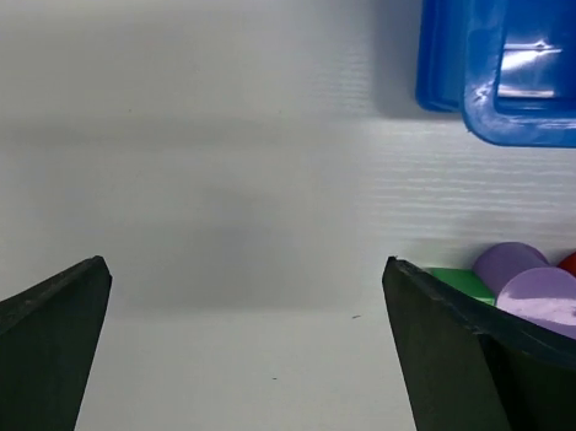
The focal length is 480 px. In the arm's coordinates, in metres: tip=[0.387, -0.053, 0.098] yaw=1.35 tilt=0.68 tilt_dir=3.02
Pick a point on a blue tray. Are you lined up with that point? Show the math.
Blue tray: at (538, 32)
Spot straight below the gripper: (266, 209)
Offset right in the image ~ 0.118 m
Offset up in the image ~ 0.081 m
Image right, in the arm's axes = (cos(yaw), sin(yaw)) = (cos(1.35), sin(1.35)) = (0.219, 0.976)
Image up, in the arm's axes = (-sin(yaw), cos(yaw)) = (-0.976, 0.219)
Move = offset right * image right + offset up * image up = 0.118 * (0.219, 0.976) + 0.081 * (-0.976, 0.219) = (-0.053, 0.133) m
Target = tip + move = (0.387, -0.053) + (-0.053, 0.133) = (0.334, 0.080) m
Length of the move = sqrt((-0.053)**2 + 0.133**2) = 0.143 m
Lined up (within 0.02 m)? 0.143 >= 0.02, so no
